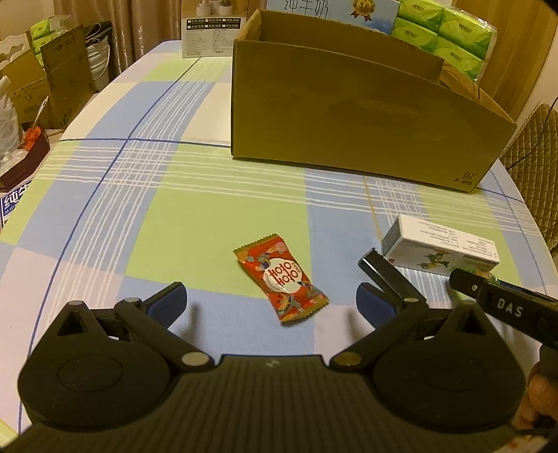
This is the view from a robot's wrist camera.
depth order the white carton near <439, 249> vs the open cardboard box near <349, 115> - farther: The open cardboard box.
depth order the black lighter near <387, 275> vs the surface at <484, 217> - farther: The surface at <484, 217>.
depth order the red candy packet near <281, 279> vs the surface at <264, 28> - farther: The surface at <264, 28>.
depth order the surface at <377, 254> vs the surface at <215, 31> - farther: The surface at <215, 31>.
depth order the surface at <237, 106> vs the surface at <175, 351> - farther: The surface at <237, 106>.
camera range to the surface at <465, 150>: 23.3 centimeters.
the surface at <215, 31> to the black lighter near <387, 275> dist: 52.0 centimeters.
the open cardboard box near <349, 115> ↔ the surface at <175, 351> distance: 22.8 centimeters.
